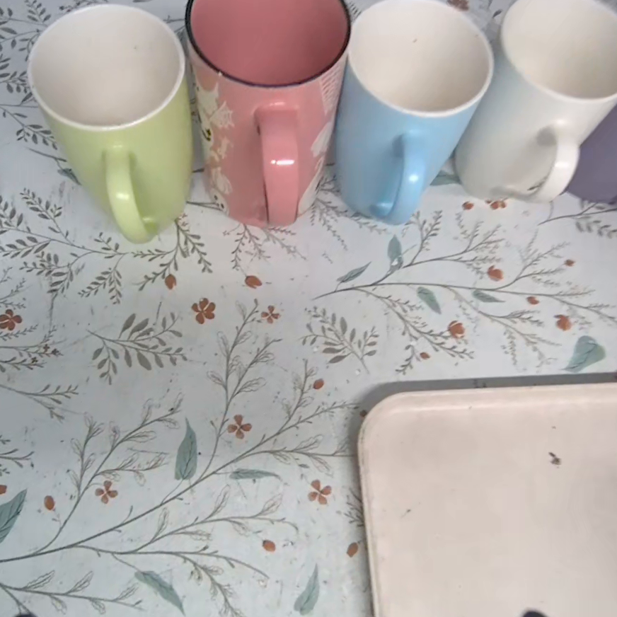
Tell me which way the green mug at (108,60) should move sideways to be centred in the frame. Right
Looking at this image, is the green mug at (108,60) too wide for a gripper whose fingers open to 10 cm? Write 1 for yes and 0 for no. 0
